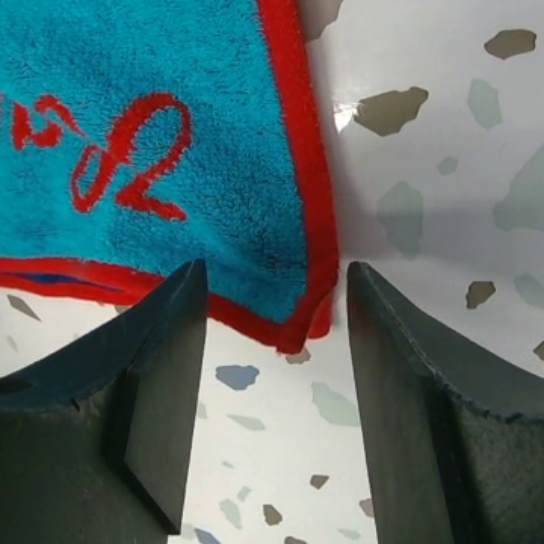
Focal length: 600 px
Is the separation between the towel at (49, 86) and the tool tip below 59 millimeters? (yes/no) No.
